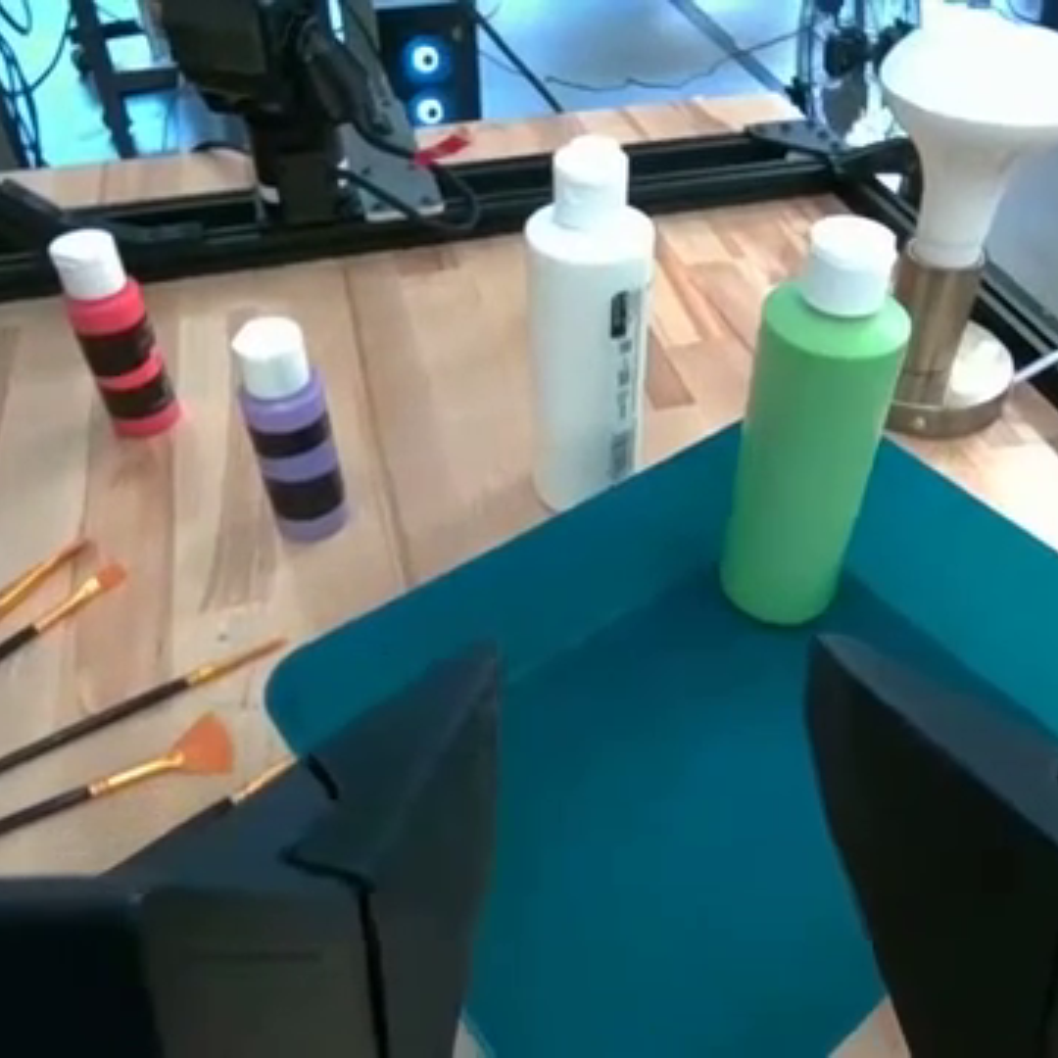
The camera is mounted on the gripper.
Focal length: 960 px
(1) Hit the white cap located at [856, 248] from its left side, as seen in the image: would it move toward the picture's middle?
Solution: no
(2) In a Ken Burns effect going from the white bottle located at [586, 233] to the white cap located at [856, 248], does the view drift left or right?
Solution: right
(3) Which border of the image, right or left, is farther from the green bottle located at [836, 324]?
Solution: left
